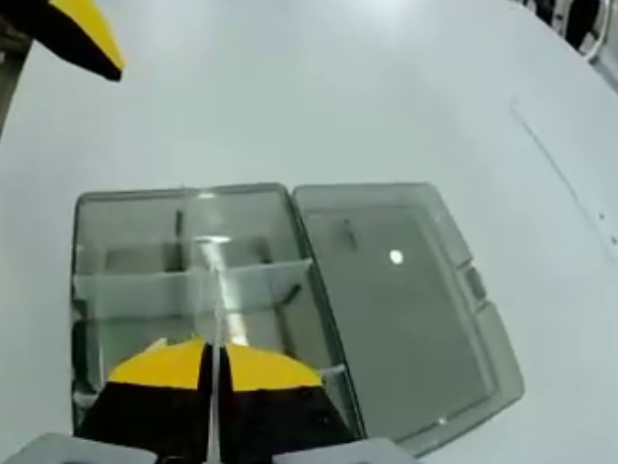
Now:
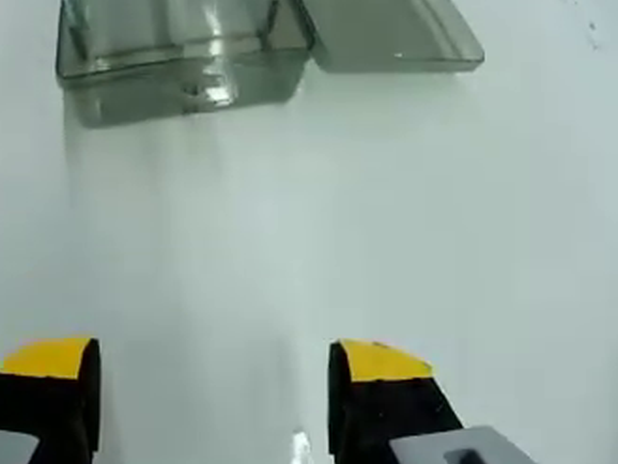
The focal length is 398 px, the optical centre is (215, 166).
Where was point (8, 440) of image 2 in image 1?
on the gripper
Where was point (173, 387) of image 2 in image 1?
out of view
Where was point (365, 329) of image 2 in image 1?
out of view
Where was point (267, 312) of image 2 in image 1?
out of view
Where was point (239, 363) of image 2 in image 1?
out of view
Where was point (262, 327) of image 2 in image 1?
out of view
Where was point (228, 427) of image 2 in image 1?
out of view
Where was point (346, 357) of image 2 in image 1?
on the gripper
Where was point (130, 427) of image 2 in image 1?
out of view
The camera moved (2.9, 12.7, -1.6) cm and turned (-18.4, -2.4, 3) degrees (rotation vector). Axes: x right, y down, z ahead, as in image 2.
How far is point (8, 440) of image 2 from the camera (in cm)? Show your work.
In image 1: it moves with the camera, so can't triangulate
Estimated depth: about 5.4 cm
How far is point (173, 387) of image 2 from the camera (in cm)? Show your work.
In image 1: out of view, so can't triangulate
Estimated depth: about 14.7 cm
